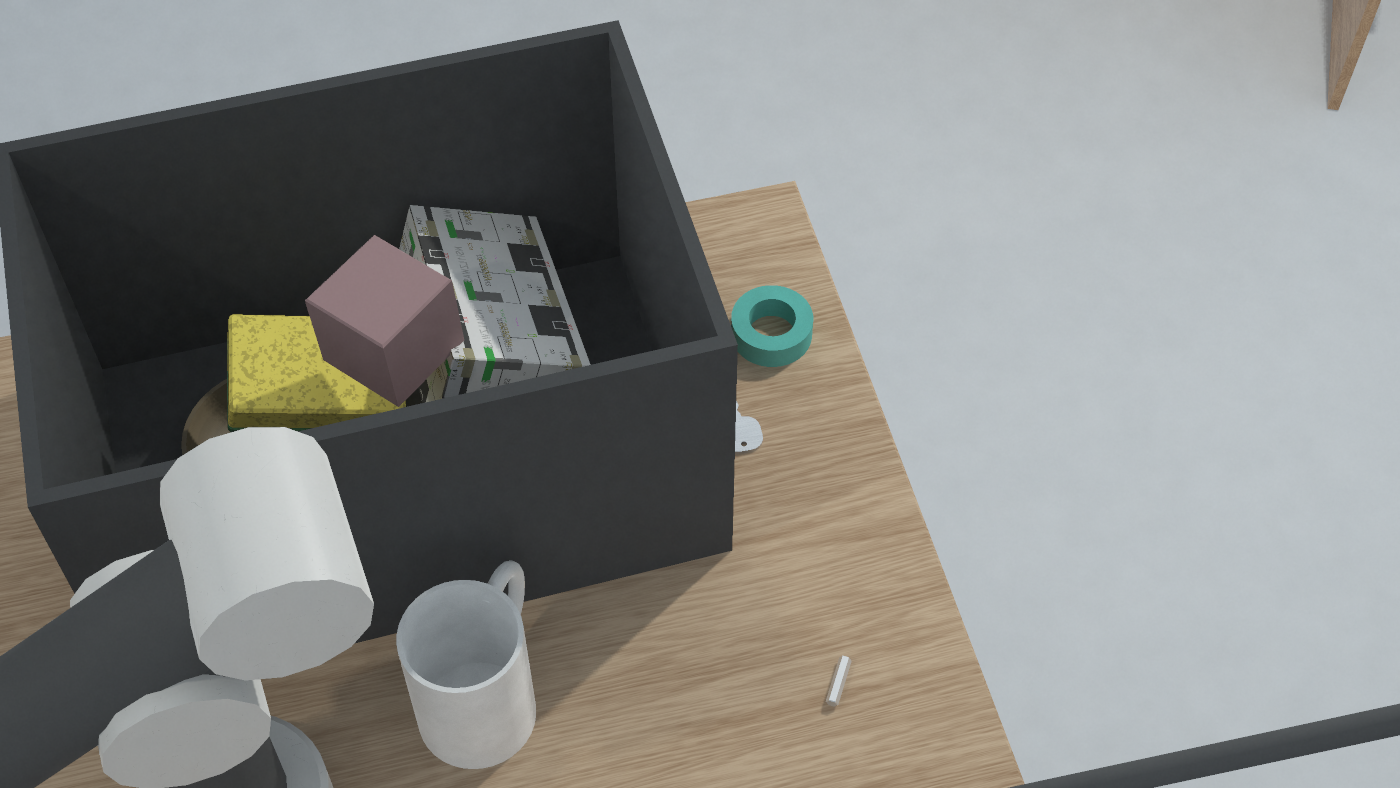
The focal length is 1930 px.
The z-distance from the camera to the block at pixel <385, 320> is 109 cm.
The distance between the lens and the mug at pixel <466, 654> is 117 cm.
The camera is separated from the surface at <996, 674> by 203 cm.
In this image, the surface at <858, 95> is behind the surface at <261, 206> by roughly 128 cm.
